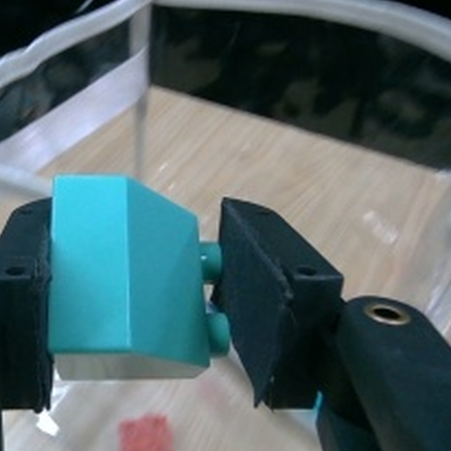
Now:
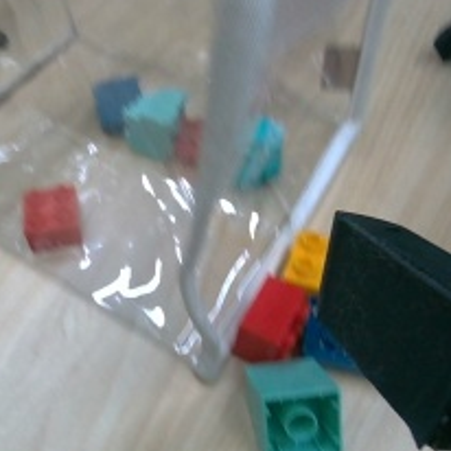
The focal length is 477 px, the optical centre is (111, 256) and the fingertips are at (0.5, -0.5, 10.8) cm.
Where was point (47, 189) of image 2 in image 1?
[141, 419]
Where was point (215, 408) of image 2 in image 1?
out of view
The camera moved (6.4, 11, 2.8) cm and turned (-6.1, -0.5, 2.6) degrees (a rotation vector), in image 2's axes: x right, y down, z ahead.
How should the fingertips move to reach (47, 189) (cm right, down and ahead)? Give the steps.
Match in image 1: (141, 419)
Lens distortion: small
Corrected for the turn = (141, 419) rotated by (6.1, 0.5, -2.6) degrees = (150, 363)
Shift in y = 363 − 189 = 174 px
Pixels from centre = 363 − 256 = 107 px
Depth = (focal length × move down − pixels from centre × move ahead) ÷ shift = (477 × 11 − 107 × 2.8) ÷ 174 = (5247 − 299.6) ÷ 174 = 4947.4 ÷ 174 = 28.4 cm
Right of the camera = (x − centre x) × depth ÷ focal length = (47 − 111) × 28.4 ÷ 477 = -3.8 cm
Down from the camera = (y − centre y) × depth ÷ focal length = (189 − 256) × 28.4 ÷ 477 = -4.0 cm
From the fingertips = (right, down, depth) − fingertips = (-3.8, -4.0, 28.4) − (0.5, -0.5, 10.8) = (-4.3, -3.5, 17.6) cm
Between the fingers? no
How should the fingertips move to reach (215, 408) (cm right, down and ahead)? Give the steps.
Match in image 1: out of view, so can't triangulate
Estimated depth ≈ 22.0 cm
Right of the camera = (x − centre x) × depth ÷ focal length = (215 − 111) × 22.0 ÷ 477 = 4.8 cm
Down from the camera = (y − centre y) × depth ÷ focal length = (408 − 256) × 22.0 ÷ 477 = 7.0 cm
From the fingertips = (right, down, depth) − fingertips = (4.8, 7.0, 22.0) − (0.5, -0.5, 10.8) = (4.3, 7.5, 11.2) cm
Between the fingers? no
